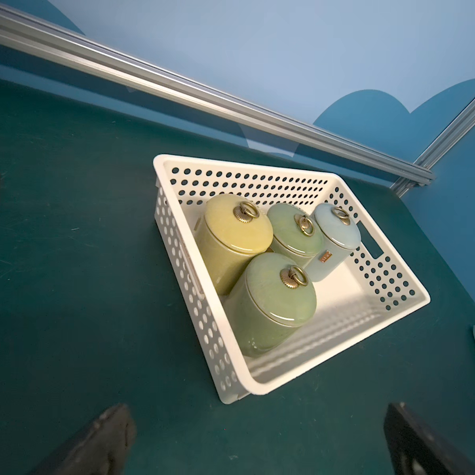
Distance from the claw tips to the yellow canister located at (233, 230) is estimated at 0.183m.
